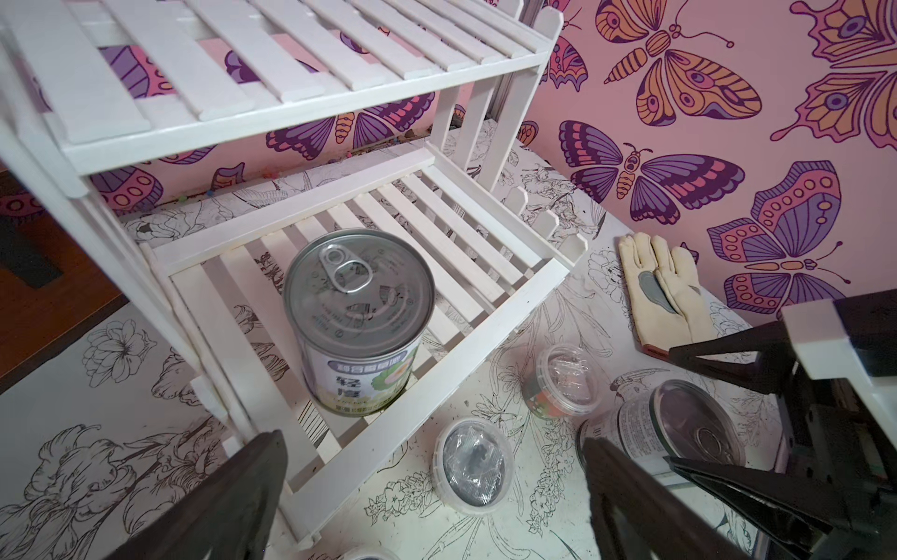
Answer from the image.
fingertip plane to the white-labelled can (centimeters): 6.5
shift to point the jaws at the white-labelled can (centimeters; positive means right and up): -3.6, 0.3
